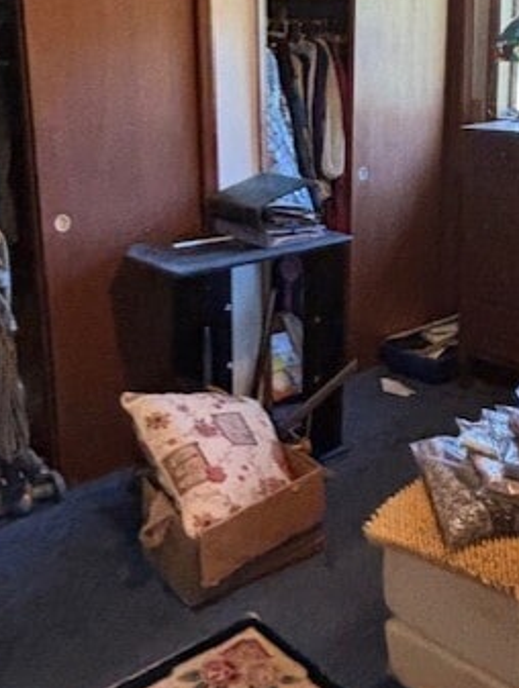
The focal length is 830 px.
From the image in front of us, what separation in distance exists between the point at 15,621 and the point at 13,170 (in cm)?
137

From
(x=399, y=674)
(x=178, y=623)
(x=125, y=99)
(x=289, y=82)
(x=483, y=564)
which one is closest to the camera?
(x=483, y=564)

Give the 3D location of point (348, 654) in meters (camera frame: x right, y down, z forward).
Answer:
(0.21, 0.73, 2.10)

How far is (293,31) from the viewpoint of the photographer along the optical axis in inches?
132

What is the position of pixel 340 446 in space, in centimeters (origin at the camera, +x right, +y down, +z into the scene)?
(29, 36, 307)

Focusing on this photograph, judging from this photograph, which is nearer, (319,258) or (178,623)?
(178,623)

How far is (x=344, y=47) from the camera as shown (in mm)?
3365

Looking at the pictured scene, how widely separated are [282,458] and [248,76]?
4.55 feet

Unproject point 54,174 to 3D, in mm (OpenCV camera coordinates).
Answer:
(-644, -534, 2592)

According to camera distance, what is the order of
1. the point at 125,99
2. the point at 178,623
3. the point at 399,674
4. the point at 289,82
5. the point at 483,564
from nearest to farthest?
the point at 483,564 < the point at 399,674 < the point at 178,623 < the point at 125,99 < the point at 289,82

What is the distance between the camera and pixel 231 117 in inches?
116

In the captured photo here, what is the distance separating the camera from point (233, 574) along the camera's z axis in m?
2.33

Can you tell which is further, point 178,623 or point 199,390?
point 199,390

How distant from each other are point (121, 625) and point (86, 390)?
88 centimetres

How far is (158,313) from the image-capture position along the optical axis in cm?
290

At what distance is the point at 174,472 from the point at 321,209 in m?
1.59

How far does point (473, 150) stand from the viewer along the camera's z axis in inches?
128

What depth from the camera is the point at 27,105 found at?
249 centimetres

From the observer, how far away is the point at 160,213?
2.87 metres

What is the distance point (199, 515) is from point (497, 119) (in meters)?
2.44

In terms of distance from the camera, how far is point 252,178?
2.91m

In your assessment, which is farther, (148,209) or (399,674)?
(148,209)

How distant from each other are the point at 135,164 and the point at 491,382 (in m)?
1.82
